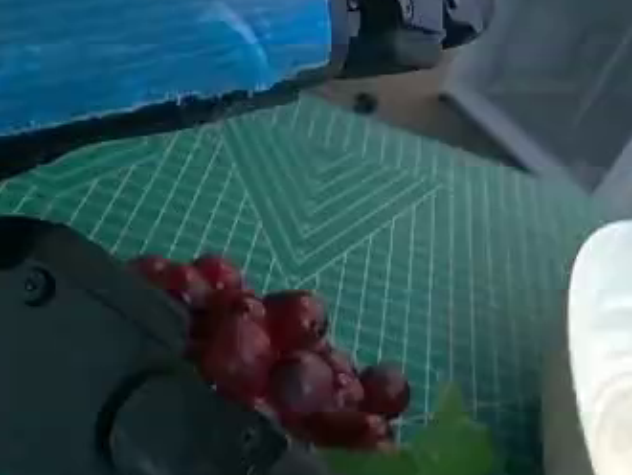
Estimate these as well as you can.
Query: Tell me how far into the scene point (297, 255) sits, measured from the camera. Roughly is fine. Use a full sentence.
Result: The z-distance from the camera to point (297, 255) is 31 centimetres.
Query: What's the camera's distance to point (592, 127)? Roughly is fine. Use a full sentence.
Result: From the viewpoint of this photo, point (592, 127) is 199 centimetres away.
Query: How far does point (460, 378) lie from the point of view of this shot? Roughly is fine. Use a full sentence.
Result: Seen from the camera, point (460, 378) lies at a depth of 29 centimetres.
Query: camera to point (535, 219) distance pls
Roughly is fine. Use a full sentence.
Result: The camera sees point (535, 219) at a depth of 41 centimetres.
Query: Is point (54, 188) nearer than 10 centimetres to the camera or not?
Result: no
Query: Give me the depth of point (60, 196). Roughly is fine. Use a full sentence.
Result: From the viewpoint of this photo, point (60, 196) is 30 centimetres away.
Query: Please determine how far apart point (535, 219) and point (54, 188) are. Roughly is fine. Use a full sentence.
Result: The Euclidean distance from point (535, 219) to point (54, 188) measures 25 centimetres.
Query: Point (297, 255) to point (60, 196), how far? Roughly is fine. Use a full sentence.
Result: The Euclidean distance from point (297, 255) to point (60, 196) measures 10 centimetres.
